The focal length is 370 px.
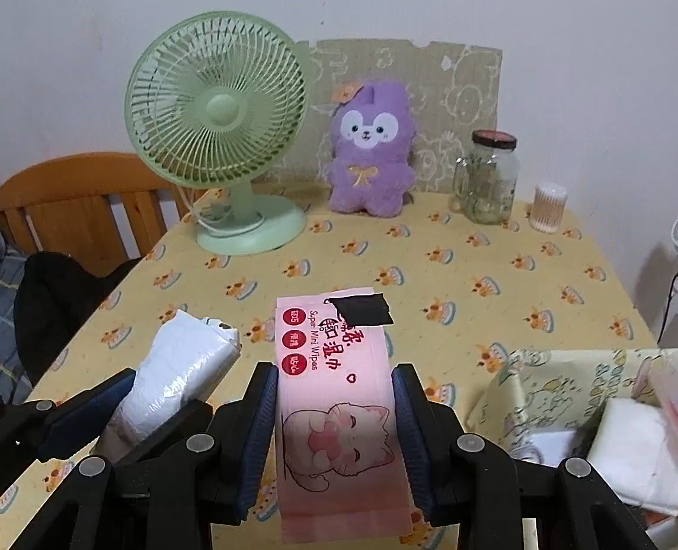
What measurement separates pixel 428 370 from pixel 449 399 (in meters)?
0.037

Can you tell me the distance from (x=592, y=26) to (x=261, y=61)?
1.863 ft

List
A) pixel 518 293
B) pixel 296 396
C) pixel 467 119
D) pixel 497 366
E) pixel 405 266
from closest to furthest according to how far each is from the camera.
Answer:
pixel 296 396
pixel 497 366
pixel 518 293
pixel 405 266
pixel 467 119

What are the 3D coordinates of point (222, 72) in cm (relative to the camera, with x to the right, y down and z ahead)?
(-12.3, -21.6, 33.2)

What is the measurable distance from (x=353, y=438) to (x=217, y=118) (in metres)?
0.353

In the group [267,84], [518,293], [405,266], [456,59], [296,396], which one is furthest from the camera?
[456,59]

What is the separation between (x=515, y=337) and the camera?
345mm

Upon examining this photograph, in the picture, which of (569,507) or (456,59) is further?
(456,59)

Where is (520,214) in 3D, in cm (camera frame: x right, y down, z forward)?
(31.7, -10.7, 57.8)

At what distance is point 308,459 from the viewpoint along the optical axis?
0.101 m

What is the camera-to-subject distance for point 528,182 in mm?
605

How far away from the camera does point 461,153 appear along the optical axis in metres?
0.603

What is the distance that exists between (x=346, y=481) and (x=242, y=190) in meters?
0.478

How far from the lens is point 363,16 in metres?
0.493

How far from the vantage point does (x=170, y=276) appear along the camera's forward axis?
0.461 m

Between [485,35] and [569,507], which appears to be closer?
[569,507]

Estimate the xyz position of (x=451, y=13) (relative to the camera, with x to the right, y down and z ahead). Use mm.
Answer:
(185, -428, 465)

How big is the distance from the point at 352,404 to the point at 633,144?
2.469 ft

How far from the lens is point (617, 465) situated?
0.153 m

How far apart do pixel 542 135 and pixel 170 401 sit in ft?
2.222

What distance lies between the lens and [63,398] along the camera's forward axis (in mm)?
286

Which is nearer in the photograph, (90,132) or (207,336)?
(207,336)

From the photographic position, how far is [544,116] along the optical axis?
0.531 metres
